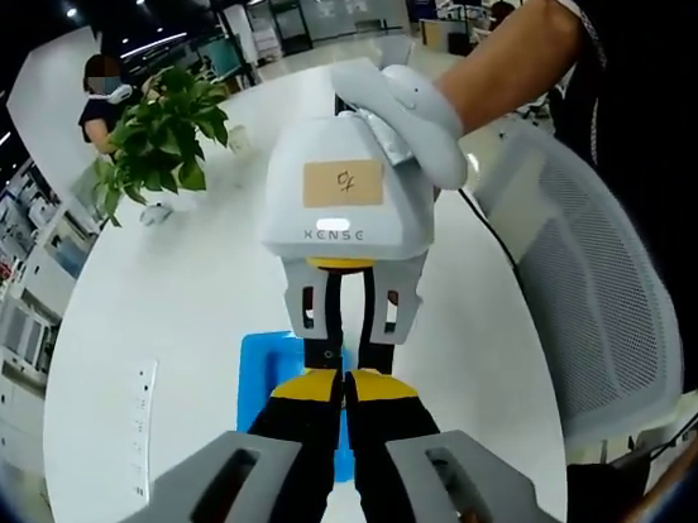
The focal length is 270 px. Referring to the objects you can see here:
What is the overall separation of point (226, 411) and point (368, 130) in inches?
14.20

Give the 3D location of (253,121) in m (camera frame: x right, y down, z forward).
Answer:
(-0.360, -0.526, 0.864)

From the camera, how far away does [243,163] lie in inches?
26.00

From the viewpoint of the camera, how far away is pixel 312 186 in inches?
3.27

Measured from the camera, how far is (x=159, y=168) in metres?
0.410

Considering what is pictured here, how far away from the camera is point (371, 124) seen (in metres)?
0.084

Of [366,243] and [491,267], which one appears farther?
[491,267]

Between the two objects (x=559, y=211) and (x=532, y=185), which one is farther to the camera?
(x=532, y=185)

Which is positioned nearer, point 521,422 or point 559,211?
point 521,422

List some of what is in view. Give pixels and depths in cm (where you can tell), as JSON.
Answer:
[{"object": "mesh chair", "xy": [602, 301]}, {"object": "container", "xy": [263, 369], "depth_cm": 30.8}]

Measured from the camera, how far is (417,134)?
0.251 ft

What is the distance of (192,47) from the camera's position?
3328mm

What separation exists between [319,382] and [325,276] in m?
0.070

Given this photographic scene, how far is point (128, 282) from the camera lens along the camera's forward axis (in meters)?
0.479

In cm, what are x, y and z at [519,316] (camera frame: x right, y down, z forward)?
(21.9, 7.3, 28.9)

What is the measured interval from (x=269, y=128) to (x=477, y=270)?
770 mm

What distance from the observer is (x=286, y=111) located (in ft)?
2.779

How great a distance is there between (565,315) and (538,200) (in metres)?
0.180
